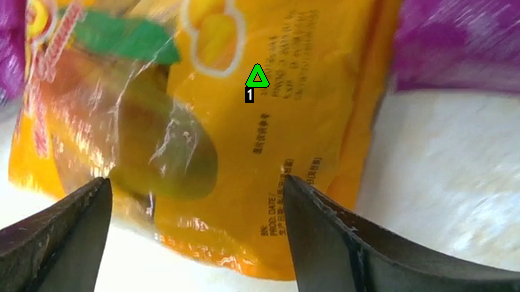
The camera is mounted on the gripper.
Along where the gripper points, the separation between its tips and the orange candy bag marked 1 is 22 millimeters.
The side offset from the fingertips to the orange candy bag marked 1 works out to 22 millimeters right.
